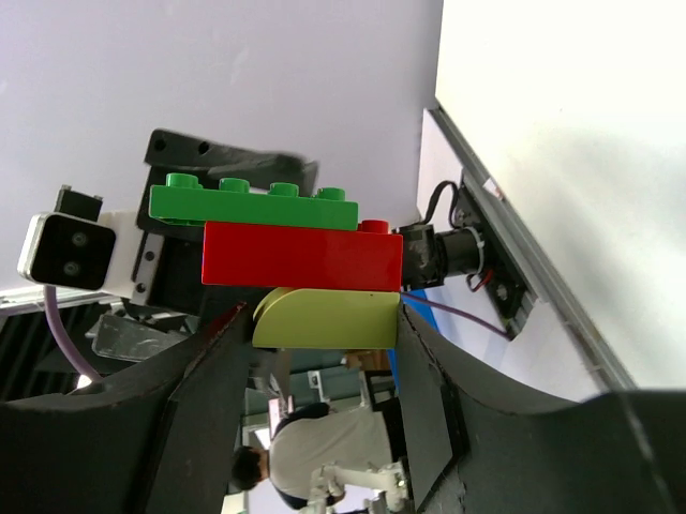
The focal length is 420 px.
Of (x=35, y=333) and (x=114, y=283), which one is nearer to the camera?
(x=114, y=283)

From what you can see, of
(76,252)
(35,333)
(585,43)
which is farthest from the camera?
(35,333)

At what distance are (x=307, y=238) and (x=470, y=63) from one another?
1.661 feet

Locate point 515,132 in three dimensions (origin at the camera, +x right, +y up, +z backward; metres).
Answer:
(0.186, 0.142, -0.452)

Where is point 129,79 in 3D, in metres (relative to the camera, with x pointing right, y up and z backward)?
(-0.326, 0.280, -0.633)

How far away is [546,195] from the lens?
41.2cm

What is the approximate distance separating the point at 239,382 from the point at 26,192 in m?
0.84

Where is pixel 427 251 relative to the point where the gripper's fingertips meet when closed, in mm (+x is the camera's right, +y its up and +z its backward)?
(110, 32, -373)

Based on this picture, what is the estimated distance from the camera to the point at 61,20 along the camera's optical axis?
0.57 m

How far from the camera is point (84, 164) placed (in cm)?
72.1

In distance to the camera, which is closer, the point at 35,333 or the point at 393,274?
the point at 393,274

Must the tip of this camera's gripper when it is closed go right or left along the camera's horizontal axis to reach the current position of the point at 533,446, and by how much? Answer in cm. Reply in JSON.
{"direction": "right", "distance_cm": 2.8}

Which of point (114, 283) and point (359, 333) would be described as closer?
point (359, 333)

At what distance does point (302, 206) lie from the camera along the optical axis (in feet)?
0.44

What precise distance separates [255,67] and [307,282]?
2.021ft

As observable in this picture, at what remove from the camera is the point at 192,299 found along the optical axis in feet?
0.85

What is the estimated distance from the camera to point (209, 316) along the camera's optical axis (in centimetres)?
24.8

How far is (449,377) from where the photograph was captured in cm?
8.2

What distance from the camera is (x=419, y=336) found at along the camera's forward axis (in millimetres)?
107

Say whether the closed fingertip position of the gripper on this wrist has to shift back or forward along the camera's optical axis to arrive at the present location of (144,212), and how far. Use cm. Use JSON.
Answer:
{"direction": "forward", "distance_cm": 10.1}

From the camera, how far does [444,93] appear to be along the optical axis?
0.65 meters

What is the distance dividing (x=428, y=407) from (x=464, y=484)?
0.90 inches

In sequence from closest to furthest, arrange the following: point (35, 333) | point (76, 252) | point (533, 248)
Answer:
point (76, 252)
point (533, 248)
point (35, 333)

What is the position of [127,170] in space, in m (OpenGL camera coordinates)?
(-0.386, 0.165, -0.743)

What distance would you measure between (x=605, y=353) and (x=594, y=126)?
0.19 meters

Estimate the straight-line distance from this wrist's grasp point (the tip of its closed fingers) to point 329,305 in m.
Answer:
0.01

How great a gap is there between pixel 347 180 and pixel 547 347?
1.654 ft
